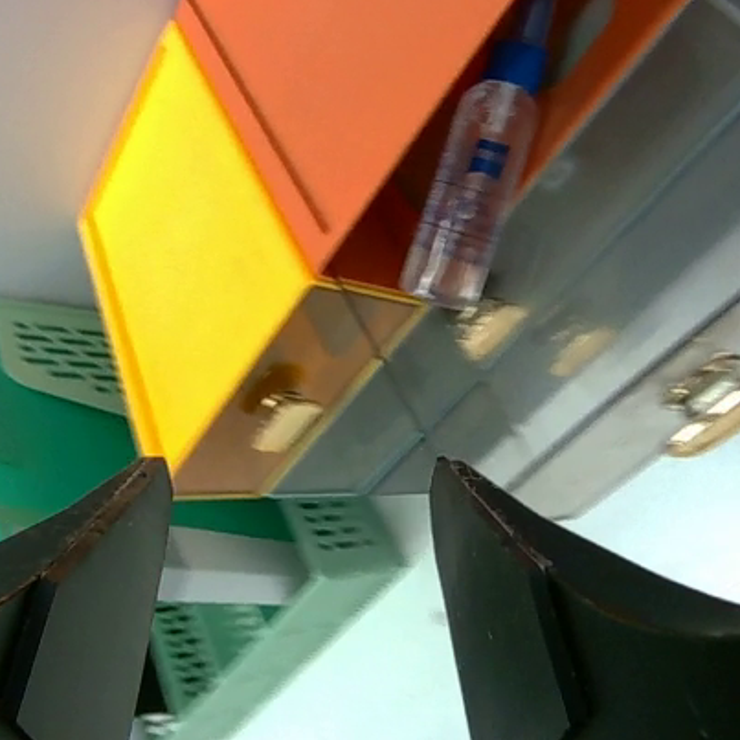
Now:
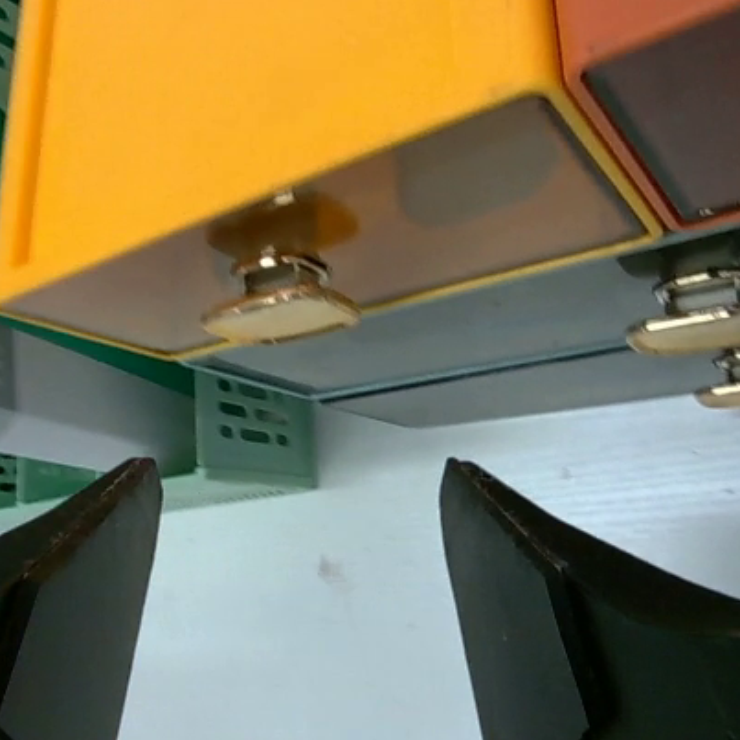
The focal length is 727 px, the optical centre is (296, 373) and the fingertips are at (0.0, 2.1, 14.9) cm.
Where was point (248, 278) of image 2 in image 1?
[266, 414]
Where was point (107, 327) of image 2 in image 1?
[215, 482]
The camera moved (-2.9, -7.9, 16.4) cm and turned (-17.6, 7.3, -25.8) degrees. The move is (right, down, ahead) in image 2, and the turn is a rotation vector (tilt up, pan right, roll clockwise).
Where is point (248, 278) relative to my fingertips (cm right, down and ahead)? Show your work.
In image 1: (266, 414)
Lens distortion: small
Without the rotation = (266, 414) rotated by (17.6, -7.3, 25.8) degrees = (208, 153)
Parallax in y = 153 − 278 = -125 px
Pixels from centre = 153 − 373 = -220 px
Depth = (focal length × move down − pixels from centre × move ahead) ÷ parallax = (727 × (-7.9) − (-220) × 16.4) ÷ (-125) = (-5743.3 − (-3608)) ÷ (-125) = -2135.3 ÷ (-125) = 17.1 cm
Right of the camera = (x − centre x) × depth ÷ focal length = (248 − 296) × 17.1 ÷ 727 = -1.1 cm
Down from the camera = (y − centre y) × depth ÷ focal length = (278 − 373) × 17.1 ÷ 727 = -2.2 cm
From the fingertips = (right, down, depth) − fingertips = (-1.1, -2.2, 17.1) − (0.0, 2.1, 14.9) = (-1.1, -4.3, 2.2) cm
Is that point where the fingertips would close? no
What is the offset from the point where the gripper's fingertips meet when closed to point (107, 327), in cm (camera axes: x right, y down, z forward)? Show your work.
In image 1: (215, 482)
Lens distortion: small
Without the rotation = (215, 482) rotated by (17.6, -7.3, 25.8) degrees = (130, 195)
Parallax in y = 195 − 327 = -132 px
Pixels from centre = 195 − 373 = -178 px
Depth = (focal length × move down − pixels from centre × move ahead) ÷ parallax = (727 × (-7.9) − (-178) × 16.4) ÷ (-132) = (-5743.3 − (-2919.2)) ÷ (-132) = -2824.1 ÷ (-132) = 21.4 cm
Right of the camera = (x − centre x) × depth ÷ focal length = (107 − 296) × 21.4 ÷ 727 = -5.6 cm
Down from the camera = (y − centre y) × depth ÷ focal length = (327 − 373) × 21.4 ÷ 727 = -1.4 cm
From the fingertips = (right, down, depth) − fingertips = (-5.6, -1.4, 21.4) − (0.0, 2.1, 14.9) = (-5.6, -3.5, 6.5) cm
Is that point where the fingertips would close? no
